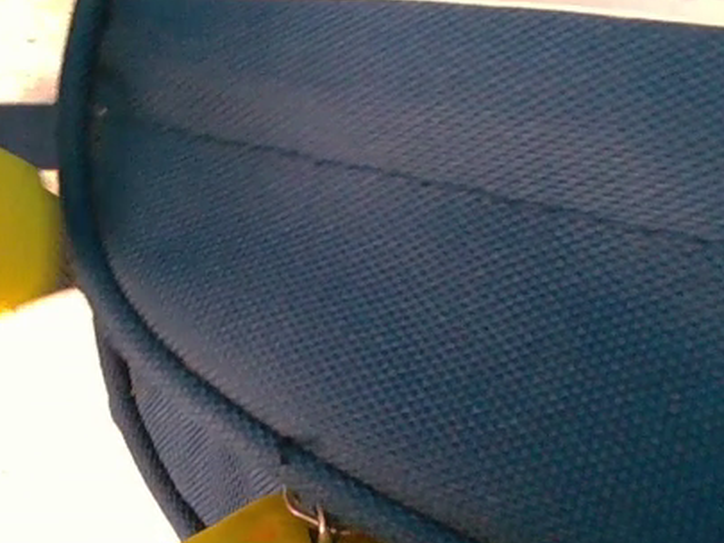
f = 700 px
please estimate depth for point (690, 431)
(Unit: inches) 2.8 in
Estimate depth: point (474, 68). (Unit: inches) 3.1 in
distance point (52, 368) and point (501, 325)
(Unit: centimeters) 22.1 cm
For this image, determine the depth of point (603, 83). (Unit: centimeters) 7.4 cm
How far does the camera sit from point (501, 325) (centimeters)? 7.5 cm
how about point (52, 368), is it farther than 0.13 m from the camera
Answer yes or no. yes
